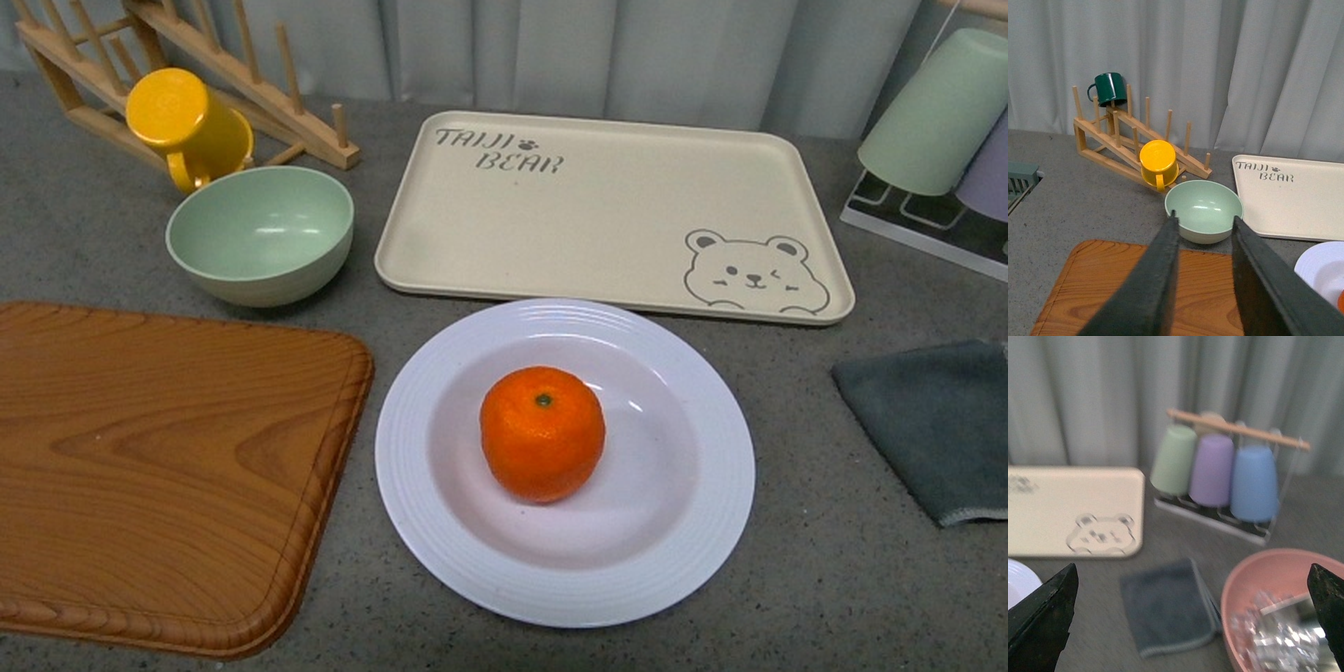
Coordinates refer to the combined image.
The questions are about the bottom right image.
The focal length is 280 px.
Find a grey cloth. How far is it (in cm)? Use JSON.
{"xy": [1168, 612], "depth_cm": 38.1}
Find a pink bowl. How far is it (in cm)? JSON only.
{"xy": [1262, 575], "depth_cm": 36.4}
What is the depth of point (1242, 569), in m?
0.34
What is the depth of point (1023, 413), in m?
0.60
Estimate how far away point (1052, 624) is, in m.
0.08
